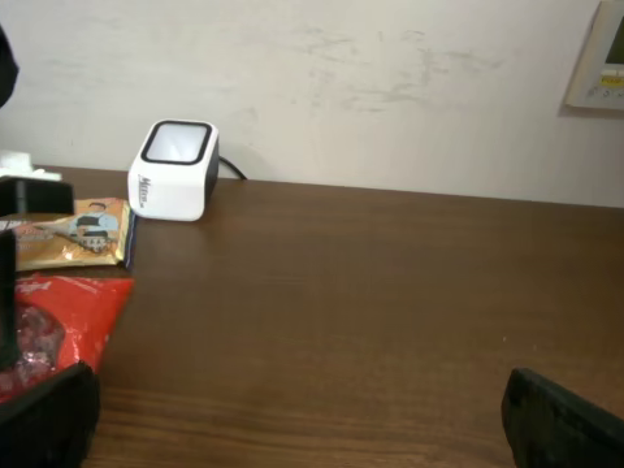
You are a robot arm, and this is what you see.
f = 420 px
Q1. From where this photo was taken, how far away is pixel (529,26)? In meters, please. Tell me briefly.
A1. Roughly 0.54 metres.

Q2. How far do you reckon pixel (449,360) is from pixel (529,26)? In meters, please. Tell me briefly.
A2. My estimate is 0.45 metres.

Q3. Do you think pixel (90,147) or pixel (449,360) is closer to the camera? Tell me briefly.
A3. Looks like pixel (449,360).

